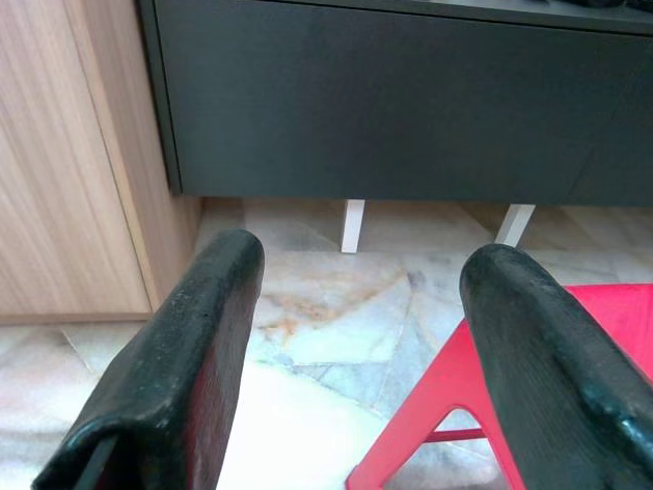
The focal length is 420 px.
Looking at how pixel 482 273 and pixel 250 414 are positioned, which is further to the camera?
pixel 250 414

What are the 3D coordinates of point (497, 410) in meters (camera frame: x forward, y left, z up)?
(0.088, -0.036, -0.035)

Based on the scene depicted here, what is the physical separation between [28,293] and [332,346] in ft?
1.746

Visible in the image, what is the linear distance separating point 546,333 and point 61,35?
1.793 ft

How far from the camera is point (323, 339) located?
2.793 feet

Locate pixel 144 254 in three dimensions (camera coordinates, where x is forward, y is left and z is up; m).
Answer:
(0.655, 0.281, -0.015)

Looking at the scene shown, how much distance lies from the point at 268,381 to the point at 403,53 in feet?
1.982

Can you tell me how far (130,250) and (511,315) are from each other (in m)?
0.660

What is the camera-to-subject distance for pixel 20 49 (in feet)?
1.484

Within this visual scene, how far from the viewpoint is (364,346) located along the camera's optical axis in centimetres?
84.9

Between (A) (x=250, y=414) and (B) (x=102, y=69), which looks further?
(A) (x=250, y=414)

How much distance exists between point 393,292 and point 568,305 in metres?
0.916

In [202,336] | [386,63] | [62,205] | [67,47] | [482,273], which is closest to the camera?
[202,336]

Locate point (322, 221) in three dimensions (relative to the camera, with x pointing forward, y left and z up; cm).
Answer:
(115.5, 1.3, 6.3)

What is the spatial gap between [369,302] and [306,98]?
461 mm

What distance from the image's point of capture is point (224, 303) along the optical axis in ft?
0.232

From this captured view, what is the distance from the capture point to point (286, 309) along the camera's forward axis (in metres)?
0.902

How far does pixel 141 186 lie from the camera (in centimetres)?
62.6

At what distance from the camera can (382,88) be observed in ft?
2.294

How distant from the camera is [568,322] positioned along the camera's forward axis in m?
0.067

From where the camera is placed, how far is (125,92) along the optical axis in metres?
0.558

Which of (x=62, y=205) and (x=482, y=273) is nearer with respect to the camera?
(x=482, y=273)

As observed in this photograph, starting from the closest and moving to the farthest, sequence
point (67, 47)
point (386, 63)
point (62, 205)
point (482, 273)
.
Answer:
1. point (482, 273)
2. point (67, 47)
3. point (62, 205)
4. point (386, 63)
